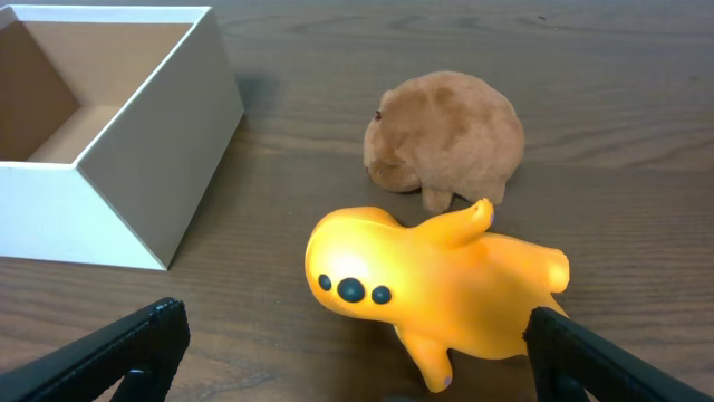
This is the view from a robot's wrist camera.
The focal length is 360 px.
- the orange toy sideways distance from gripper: right 4.3cm
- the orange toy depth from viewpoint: 17.2cm
